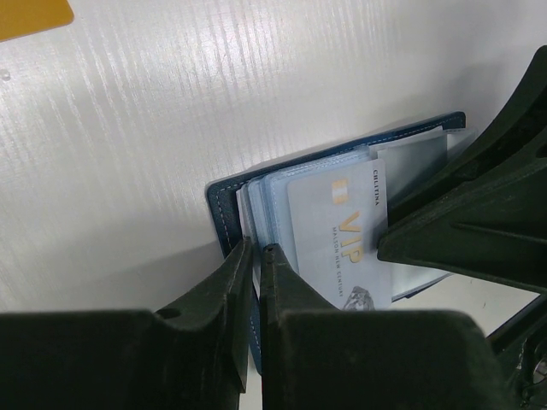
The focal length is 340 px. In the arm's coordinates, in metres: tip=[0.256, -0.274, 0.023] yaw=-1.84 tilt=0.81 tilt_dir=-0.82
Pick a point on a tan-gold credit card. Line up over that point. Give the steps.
Tan-gold credit card: at (23, 17)
Where the gripper would land: (260, 250)
Gap right in the image ≈ -0.077 m
Gap up in the image ≈ 0.086 m
Image right, in the arm's axes = (cos(yaw), sin(yaw)) = (cos(-1.84), sin(-1.84)) = (-0.266, -0.964)
Image up, in the arm's axes = (-sin(yaw), cos(yaw)) = (0.964, -0.266)
Move = gap right × image right + gap up × image up = -0.077 × (-0.266, -0.964) + 0.086 × (0.964, -0.266) = (0.103, 0.051) m
New position = tip + move = (0.256, -0.274) + (0.103, 0.051) = (0.359, -0.223) m
Distance to move = √(0.103² + 0.051²) = 0.115 m
Lined up before the move (within 0.02 m)? 0.115 ≥ 0.02, so no
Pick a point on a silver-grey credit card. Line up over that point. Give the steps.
Silver-grey credit card: at (338, 207)
Where the gripper would land: (260, 250)
Gap right in the image ≈ 0.038 m
Gap up in the image ≈ 0.017 m
Image right, in the arm's axes = (cos(yaw), sin(yaw)) = (cos(-1.84), sin(-1.84)) = (-0.266, -0.964)
Image up, in the arm's axes = (-sin(yaw), cos(yaw)) = (0.964, -0.266)
Move = gap right × image right + gap up × image up = 0.038 × (-0.266, -0.964) + 0.017 × (0.964, -0.266) = (0.006, -0.041) m
New position = tip + move = (0.256, -0.274) + (0.006, -0.041) = (0.262, -0.315) m
Distance to move = √(0.006² + (-0.041)²) = 0.041 m
Lined up before the move (within 0.02 m)? 0.041 ≥ 0.02, so no
